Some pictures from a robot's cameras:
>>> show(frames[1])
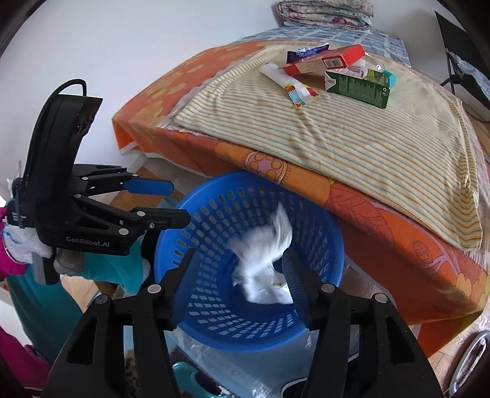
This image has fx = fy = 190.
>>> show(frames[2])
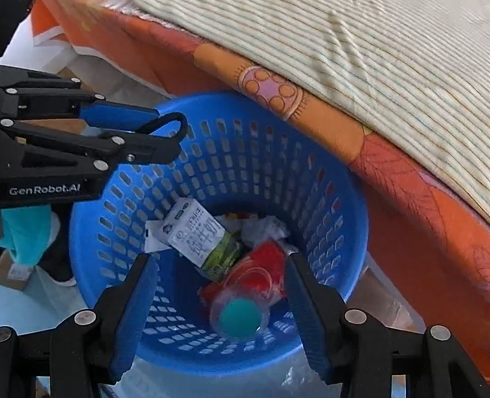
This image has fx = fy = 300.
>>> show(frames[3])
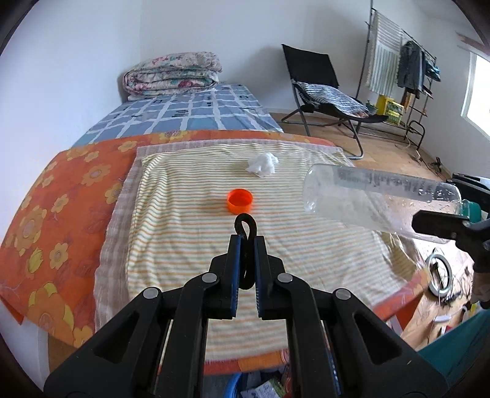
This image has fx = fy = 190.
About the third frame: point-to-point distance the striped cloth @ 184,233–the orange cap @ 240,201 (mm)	117
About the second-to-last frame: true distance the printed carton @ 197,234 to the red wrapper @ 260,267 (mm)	94
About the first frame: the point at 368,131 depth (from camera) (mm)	187
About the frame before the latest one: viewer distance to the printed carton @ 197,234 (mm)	360
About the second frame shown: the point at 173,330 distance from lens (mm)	280
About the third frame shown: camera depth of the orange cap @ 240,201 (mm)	344
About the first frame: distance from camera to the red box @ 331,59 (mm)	182
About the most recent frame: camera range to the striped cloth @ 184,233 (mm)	287
